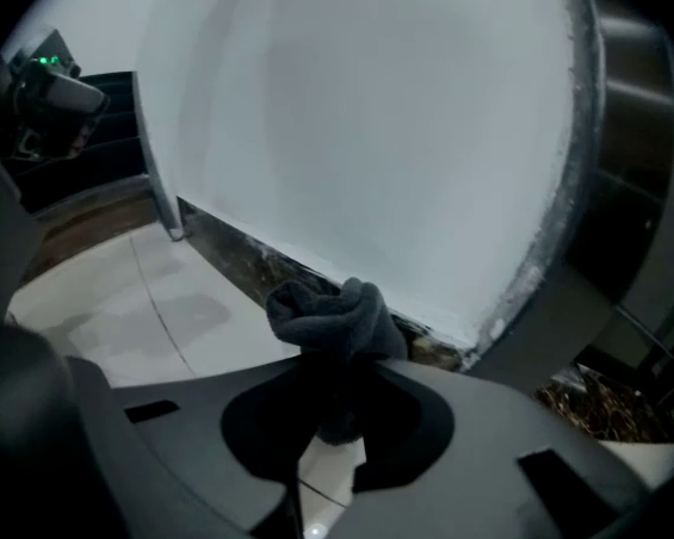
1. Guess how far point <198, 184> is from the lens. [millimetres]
about 264 mm
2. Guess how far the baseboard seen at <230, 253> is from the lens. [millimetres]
about 244 mm
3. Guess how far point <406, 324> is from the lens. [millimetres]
about 123 mm
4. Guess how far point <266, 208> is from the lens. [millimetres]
about 185 mm
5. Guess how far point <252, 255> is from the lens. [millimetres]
about 210 mm
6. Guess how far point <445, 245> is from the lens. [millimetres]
about 105 mm
